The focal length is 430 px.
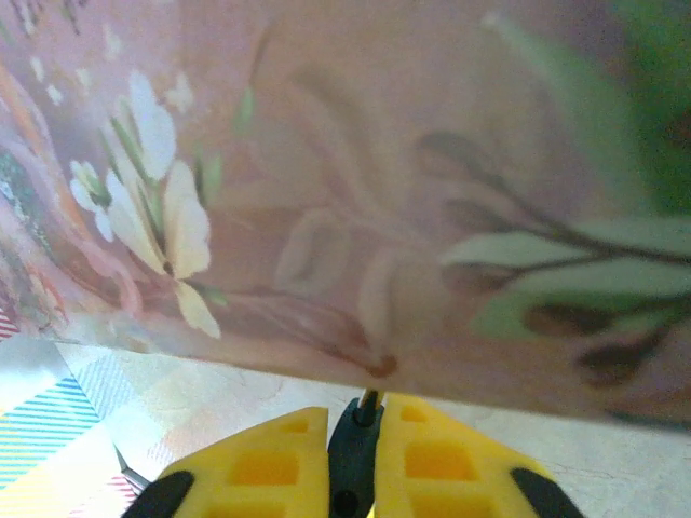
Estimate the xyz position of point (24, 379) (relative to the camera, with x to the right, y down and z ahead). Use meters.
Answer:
(-0.427, 0.161, 0.568)

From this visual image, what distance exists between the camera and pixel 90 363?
1.548 ft

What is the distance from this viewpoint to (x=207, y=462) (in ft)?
0.213

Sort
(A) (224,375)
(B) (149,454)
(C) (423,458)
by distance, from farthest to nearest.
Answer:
(B) (149,454) → (A) (224,375) → (C) (423,458)

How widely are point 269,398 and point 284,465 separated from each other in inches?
7.33

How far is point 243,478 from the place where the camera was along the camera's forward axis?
6.6cm

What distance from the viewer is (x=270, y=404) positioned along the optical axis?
0.249 m

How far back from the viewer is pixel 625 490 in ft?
0.428

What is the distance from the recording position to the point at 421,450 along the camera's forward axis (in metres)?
0.071

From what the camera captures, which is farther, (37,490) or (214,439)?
(37,490)

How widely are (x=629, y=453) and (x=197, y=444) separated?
339mm

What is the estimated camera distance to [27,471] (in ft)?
1.854

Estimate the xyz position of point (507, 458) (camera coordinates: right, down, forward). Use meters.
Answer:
(0.026, 0.030, 0.065)

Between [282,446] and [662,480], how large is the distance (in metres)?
0.119

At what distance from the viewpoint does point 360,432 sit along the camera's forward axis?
3.16 inches

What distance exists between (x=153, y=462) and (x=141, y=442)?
0.109 feet

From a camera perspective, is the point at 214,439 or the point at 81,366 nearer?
the point at 214,439
